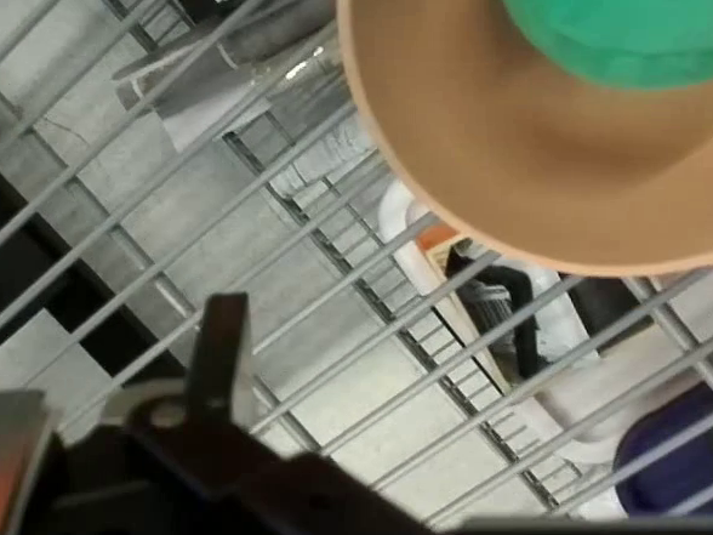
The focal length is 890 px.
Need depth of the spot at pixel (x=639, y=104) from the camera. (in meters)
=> 0.24 meters
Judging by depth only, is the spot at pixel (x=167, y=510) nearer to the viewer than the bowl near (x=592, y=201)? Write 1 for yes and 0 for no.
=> 1
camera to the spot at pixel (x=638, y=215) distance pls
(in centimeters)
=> 22 centimeters
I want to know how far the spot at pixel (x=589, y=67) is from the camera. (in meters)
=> 0.19 meters
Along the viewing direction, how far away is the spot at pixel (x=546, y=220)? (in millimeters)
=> 222 millimeters
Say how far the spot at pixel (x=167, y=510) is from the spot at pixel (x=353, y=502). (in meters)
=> 0.03 meters
